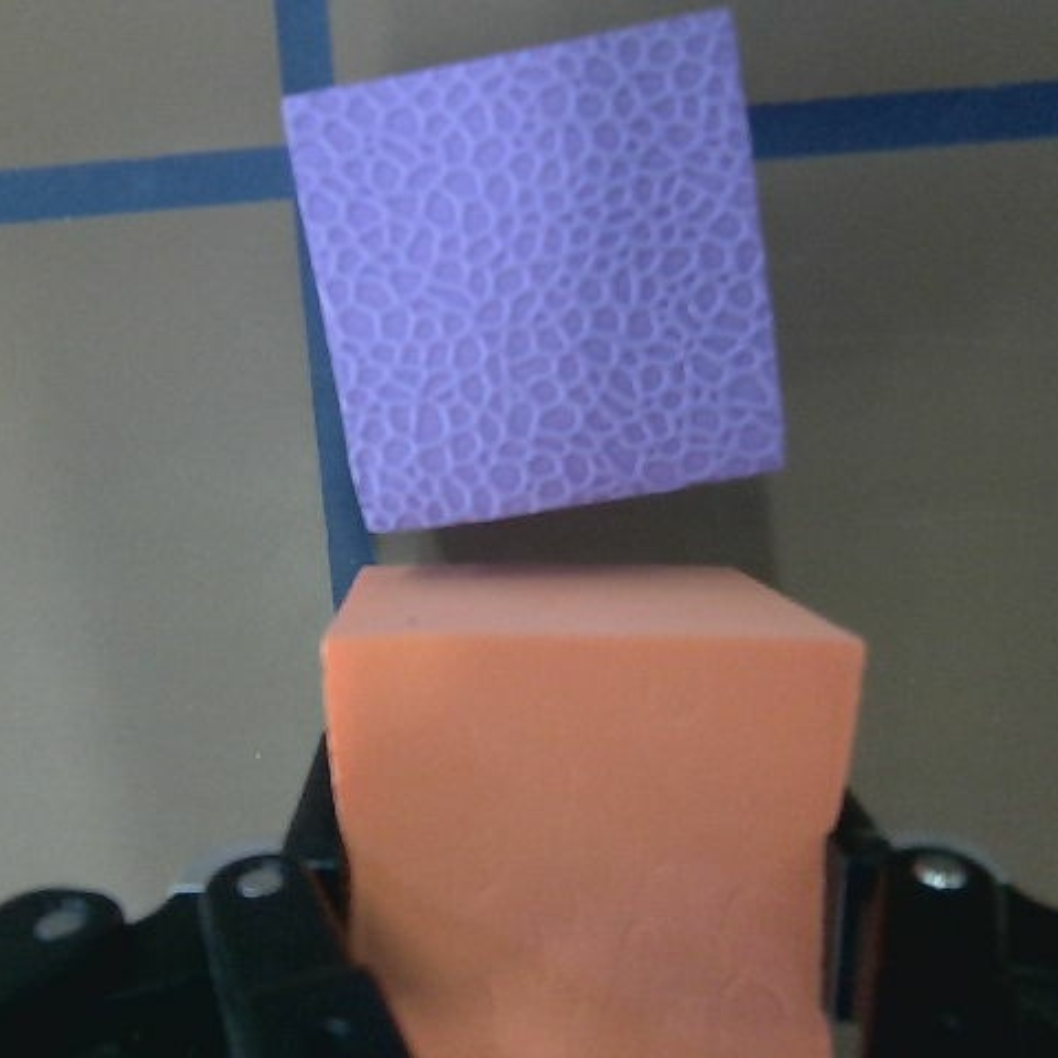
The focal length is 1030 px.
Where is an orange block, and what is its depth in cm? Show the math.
Location: (589, 761)
Opposite edges: (340, 812), (836, 812)
Size in the image = 836 − 340 = 496 px
Physical size ≈ 5.8 cm
Distance = focal length × physical size / size in the image = 1030 × 5.8 / 496 = 12.0 cm
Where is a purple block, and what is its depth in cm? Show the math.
Location: (530, 221)
Opposite edges: (504, 56), (587, 500)
Size in the image = √((587 − 504)² + (500 − 56)²) = 452 px
Physical size ≈ 5.5 cm
Distance = focal length × physical size / size in the image = 1030 × 5.5 / 452 = 12.5 cm
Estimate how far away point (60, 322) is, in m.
0.20
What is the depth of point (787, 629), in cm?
12.0
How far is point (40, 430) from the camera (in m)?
0.21
